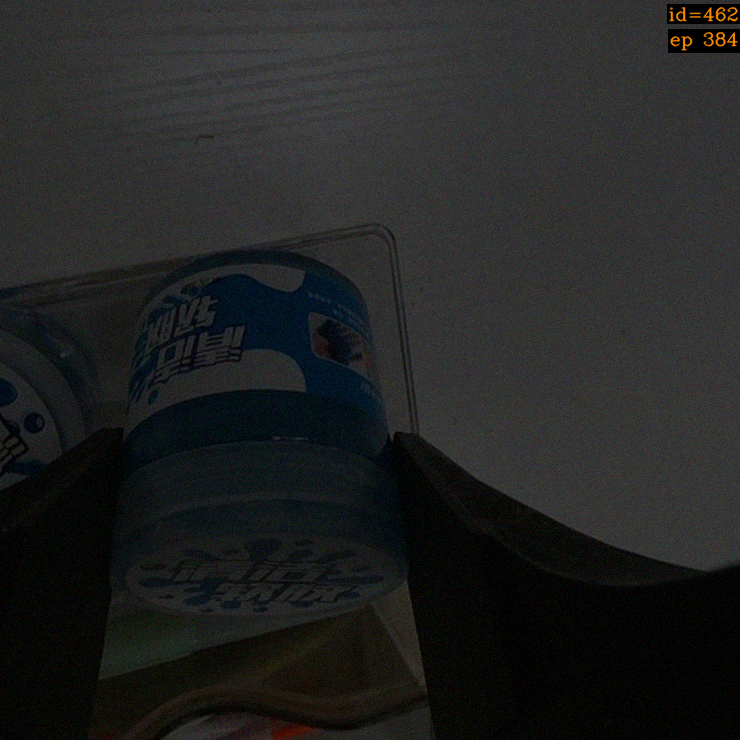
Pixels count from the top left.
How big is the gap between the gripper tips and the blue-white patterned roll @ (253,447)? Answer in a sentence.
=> The blue-white patterned roll @ (253,447) sits 4 centimeters from the gripper's fingertips.
